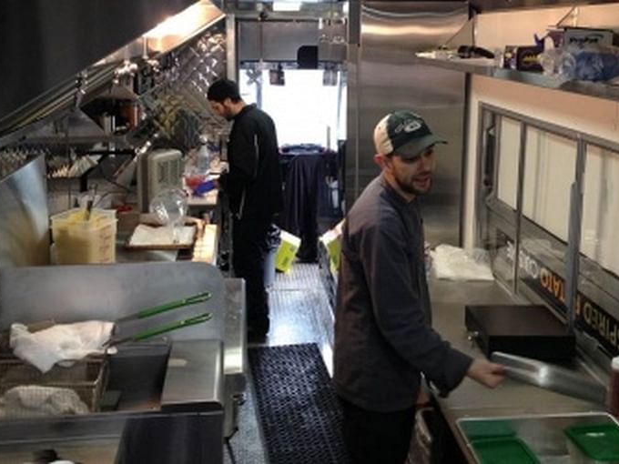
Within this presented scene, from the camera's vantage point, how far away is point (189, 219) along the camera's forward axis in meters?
4.04

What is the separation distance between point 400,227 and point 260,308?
2.96 m

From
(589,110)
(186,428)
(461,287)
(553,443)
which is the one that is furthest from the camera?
(461,287)

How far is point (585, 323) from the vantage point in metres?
2.78

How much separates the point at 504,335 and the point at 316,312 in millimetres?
2993

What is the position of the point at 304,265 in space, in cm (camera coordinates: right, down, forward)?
(-4, 28, 683)

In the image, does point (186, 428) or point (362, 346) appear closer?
point (186, 428)

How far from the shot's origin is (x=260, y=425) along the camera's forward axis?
3.88 m

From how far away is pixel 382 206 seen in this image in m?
2.27

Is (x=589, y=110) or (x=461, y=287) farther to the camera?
(x=461, y=287)

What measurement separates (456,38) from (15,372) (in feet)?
9.23

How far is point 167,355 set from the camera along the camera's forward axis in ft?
6.75

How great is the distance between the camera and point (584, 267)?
9.23 ft

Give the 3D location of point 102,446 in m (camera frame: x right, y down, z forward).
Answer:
(-0.43, 0.45, 1.67)

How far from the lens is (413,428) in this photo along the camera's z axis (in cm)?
263

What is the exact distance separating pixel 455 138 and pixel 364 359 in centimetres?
202

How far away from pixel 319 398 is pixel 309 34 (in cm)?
438

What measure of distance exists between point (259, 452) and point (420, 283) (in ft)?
5.20

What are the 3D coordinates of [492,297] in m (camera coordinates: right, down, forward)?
(0.79, 0.28, 3.47)

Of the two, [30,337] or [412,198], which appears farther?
[412,198]

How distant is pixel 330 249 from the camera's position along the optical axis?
4362 millimetres

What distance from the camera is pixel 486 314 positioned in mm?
2860

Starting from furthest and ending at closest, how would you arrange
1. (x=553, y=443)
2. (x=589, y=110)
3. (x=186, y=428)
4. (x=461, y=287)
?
(x=461, y=287)
(x=589, y=110)
(x=553, y=443)
(x=186, y=428)
